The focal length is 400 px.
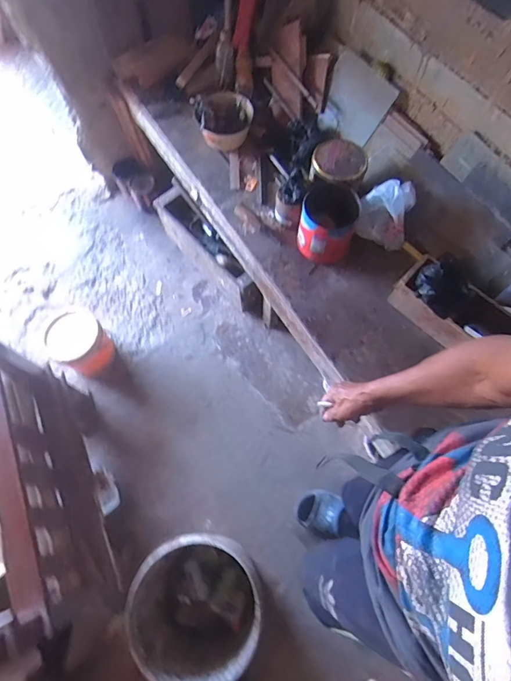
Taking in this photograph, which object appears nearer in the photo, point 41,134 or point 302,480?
point 302,480

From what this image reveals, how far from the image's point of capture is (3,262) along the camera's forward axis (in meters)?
1.692

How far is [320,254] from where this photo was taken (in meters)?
1.093

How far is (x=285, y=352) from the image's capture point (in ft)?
5.057

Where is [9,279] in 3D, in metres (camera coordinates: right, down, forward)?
(-1.011, -0.251, 1.661)

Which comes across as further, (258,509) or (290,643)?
(258,509)

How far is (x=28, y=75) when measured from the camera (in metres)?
2.113

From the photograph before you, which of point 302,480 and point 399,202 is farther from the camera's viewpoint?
point 302,480

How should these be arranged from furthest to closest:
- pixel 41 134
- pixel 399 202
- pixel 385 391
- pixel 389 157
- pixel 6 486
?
pixel 41 134, pixel 389 157, pixel 399 202, pixel 6 486, pixel 385 391

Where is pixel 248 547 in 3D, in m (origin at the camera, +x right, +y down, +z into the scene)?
(-0.024, 0.673, 1.313)

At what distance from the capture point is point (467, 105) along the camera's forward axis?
3.245 ft

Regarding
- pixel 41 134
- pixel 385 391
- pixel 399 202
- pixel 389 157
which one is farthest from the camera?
pixel 41 134

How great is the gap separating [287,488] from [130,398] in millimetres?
654

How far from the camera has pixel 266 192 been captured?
1.233m

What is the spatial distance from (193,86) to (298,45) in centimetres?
39.4

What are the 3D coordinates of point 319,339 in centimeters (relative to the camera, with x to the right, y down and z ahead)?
(17.1, -0.4, 107.7)

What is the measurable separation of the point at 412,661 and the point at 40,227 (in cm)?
189.7

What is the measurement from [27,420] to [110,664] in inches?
24.44

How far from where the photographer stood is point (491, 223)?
102.6cm

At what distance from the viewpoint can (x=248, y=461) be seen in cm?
140.2

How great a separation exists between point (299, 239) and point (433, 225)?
38.1 cm

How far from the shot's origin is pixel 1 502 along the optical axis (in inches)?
31.57

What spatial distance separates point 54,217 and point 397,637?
73.64 inches
